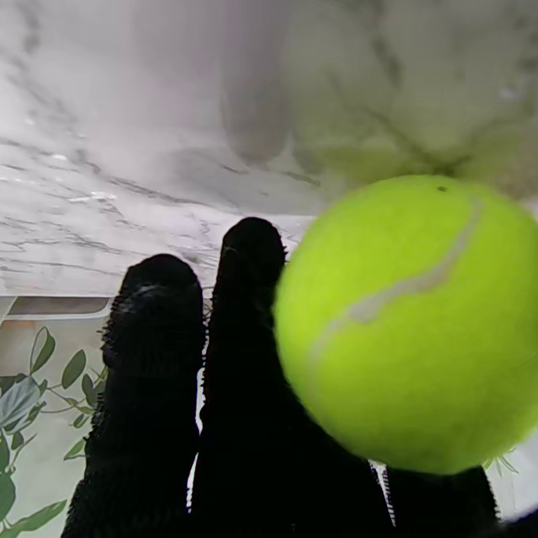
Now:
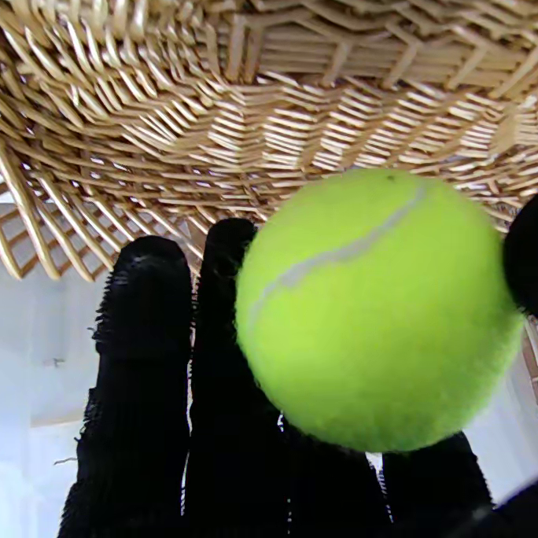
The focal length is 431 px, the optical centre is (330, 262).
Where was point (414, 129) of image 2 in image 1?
out of view
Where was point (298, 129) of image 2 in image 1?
hidden
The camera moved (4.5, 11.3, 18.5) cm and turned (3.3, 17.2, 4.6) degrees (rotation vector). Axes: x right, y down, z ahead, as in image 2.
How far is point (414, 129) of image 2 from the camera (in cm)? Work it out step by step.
In image 1: out of view, so can't triangulate
Depth by eye: about 20.8 cm
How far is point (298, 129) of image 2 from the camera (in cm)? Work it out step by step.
In image 1: hidden, so can't triangulate
Depth by eye: about 19.6 cm
